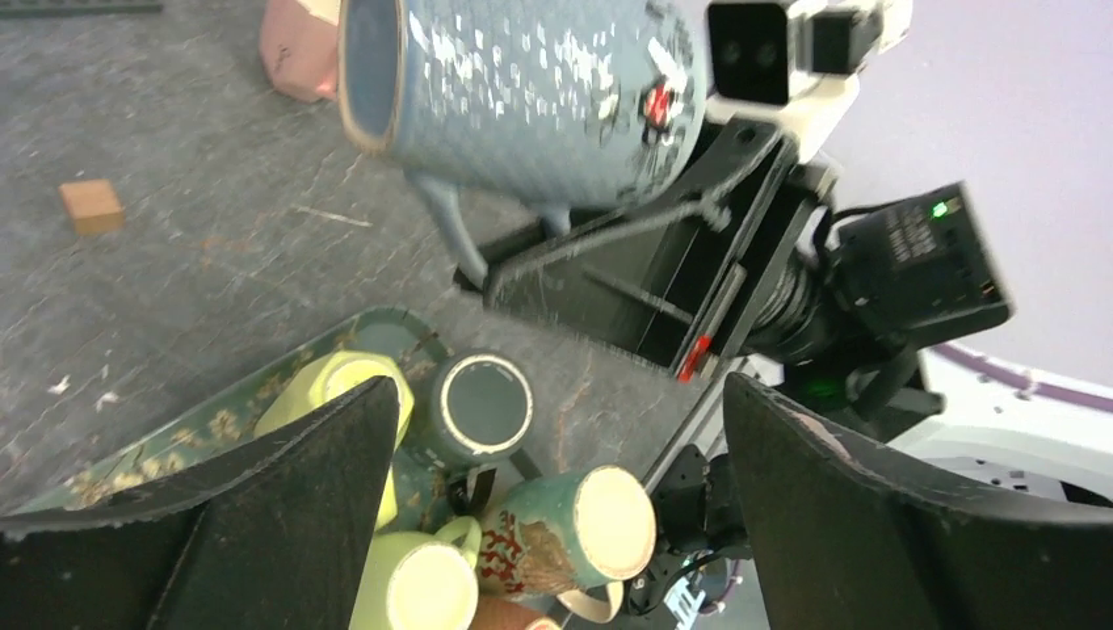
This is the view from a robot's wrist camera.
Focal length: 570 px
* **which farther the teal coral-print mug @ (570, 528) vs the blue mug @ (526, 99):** teal coral-print mug
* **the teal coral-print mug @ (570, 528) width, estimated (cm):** 12.7
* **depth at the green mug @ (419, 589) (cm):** 32.1
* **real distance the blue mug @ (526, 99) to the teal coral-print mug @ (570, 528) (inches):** 11.6
